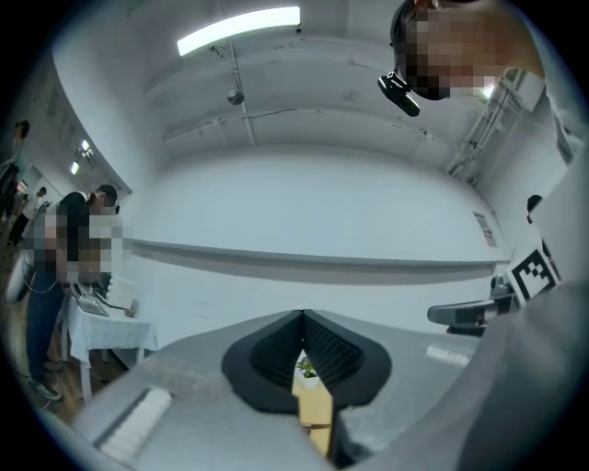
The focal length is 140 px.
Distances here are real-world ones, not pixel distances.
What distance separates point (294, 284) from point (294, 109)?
1750mm

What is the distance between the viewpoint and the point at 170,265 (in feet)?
3.337

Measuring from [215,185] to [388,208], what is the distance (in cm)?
168.6

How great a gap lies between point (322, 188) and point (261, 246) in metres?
0.735

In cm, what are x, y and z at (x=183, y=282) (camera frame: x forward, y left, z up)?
(94.4, 96.2, -38.3)

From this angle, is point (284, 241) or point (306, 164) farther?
point (306, 164)

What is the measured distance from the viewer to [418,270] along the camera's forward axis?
3.056 ft

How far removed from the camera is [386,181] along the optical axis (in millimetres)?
1251

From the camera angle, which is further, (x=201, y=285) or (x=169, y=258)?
(x=169, y=258)

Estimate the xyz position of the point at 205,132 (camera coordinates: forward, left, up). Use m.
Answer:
(1.442, 1.284, 1.476)

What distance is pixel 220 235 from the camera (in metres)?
0.968

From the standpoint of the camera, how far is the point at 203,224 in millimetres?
1033

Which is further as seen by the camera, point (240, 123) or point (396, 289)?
point (240, 123)

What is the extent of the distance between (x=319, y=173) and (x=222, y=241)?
1081 millimetres

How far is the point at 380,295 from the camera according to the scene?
2.849 ft

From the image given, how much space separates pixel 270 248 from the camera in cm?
90.7

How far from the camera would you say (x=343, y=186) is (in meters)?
1.200

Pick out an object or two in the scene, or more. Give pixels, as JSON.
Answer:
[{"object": "plant", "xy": [304, 371]}, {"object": "desk", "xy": [315, 409]}]
